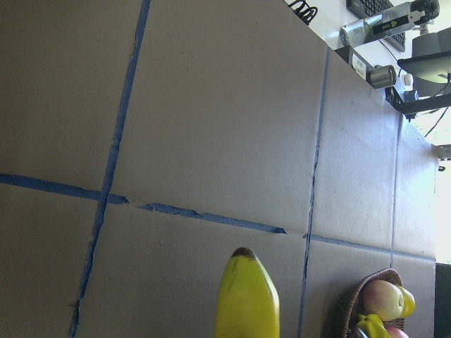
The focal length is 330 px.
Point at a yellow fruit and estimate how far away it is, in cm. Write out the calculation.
Position in the image: (248, 313)
Edge pixels: (219, 292), (276, 292)
Apparent size = 276 - 219 = 57 px
True size ≈ 2.9 cm
Distance from the camera = focal length * true size / apparent size = 330 * 2.9 / 57 = 16.8 cm
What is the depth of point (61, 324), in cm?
31.5
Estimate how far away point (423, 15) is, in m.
0.791
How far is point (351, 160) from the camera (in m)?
0.738
